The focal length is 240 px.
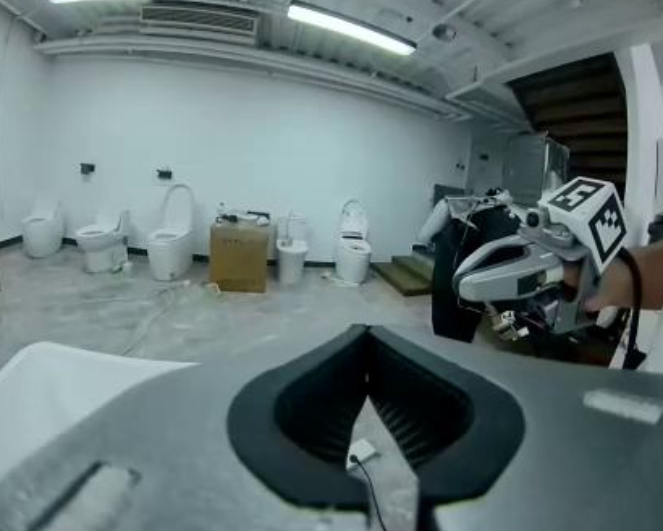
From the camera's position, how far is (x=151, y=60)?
6.622ft

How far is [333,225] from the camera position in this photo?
3348 mm

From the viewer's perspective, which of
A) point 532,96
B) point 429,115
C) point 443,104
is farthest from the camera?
point 429,115

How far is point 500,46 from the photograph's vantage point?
4.644 ft

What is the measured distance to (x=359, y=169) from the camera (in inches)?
124.64

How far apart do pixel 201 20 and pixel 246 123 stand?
1.295 metres

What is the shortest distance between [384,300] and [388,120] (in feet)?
8.211

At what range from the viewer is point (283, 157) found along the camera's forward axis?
2881 millimetres

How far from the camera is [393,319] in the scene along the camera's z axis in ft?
7.749

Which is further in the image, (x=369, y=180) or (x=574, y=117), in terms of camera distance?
(x=369, y=180)

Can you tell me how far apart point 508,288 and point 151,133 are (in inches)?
141.74

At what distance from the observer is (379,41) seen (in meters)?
1.529

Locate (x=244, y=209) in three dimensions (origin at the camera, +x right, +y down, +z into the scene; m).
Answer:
(-1.107, -0.674, 2.982)

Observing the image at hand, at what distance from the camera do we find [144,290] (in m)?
2.119

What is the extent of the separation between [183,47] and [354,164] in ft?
8.469

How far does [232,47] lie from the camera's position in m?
1.907

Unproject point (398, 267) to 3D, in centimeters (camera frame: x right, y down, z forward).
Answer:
(98.5, 5.4, 354.4)

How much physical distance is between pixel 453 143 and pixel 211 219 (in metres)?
3.878

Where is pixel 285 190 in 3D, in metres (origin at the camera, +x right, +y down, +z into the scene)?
(-0.609, -0.950, 3.026)

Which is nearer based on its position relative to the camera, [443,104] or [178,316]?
[178,316]

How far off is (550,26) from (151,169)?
4539 millimetres

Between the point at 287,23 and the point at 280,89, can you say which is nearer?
the point at 287,23

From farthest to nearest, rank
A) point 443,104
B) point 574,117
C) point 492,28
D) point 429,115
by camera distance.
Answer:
point 429,115 > point 443,104 > point 574,117 > point 492,28
